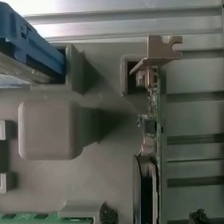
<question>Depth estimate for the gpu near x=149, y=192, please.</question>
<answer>21 cm</answer>
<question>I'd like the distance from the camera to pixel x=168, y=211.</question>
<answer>29 cm</answer>
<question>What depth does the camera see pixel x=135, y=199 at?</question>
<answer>23 cm</answer>
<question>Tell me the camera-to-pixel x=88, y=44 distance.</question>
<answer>29 cm</answer>
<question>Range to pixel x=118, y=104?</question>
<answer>29 cm</answer>
